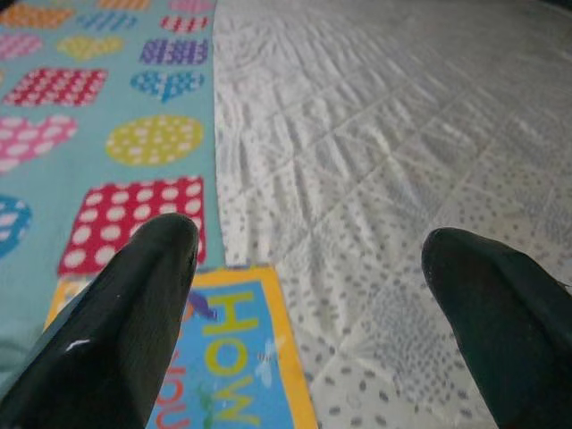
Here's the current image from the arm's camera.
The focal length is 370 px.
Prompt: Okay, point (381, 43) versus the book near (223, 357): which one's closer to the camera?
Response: The book near (223, 357)

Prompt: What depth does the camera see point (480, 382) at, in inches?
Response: 3.1in

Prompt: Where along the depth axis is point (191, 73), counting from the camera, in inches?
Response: 27.2in

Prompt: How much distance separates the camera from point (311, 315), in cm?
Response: 32.7cm

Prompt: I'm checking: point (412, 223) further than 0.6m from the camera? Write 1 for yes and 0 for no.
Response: 0

